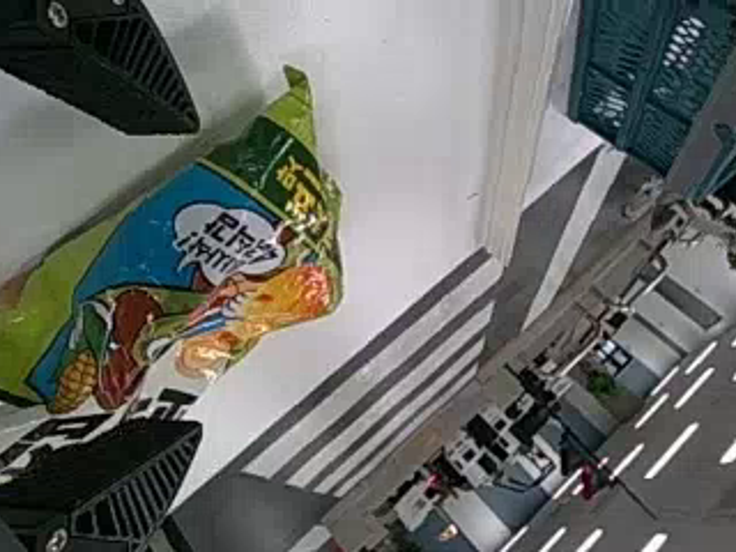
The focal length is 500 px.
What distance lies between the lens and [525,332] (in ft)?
21.53

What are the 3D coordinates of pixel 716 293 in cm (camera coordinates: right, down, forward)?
(796.9, 39.7, 1108.6)

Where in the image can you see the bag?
(141, 286)

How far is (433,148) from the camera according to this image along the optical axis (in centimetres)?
40.1

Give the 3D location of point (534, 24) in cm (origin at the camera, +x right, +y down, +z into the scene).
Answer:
(11.3, -17.1, 33.3)

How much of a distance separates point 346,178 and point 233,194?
135 mm

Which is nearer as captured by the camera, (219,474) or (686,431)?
(219,474)

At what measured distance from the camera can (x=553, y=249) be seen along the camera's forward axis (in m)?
4.45

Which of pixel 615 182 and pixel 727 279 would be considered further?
pixel 727 279

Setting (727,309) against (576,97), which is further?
(727,309)

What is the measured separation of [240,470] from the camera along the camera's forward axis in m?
2.96

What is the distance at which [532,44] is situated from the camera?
13.65 inches

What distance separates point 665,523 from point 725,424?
200.8cm

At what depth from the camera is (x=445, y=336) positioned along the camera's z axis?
4.00m

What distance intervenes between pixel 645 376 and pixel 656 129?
14215 millimetres

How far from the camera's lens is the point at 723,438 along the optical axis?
631.7 cm

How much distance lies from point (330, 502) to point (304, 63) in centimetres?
608.2

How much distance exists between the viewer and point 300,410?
293.4cm
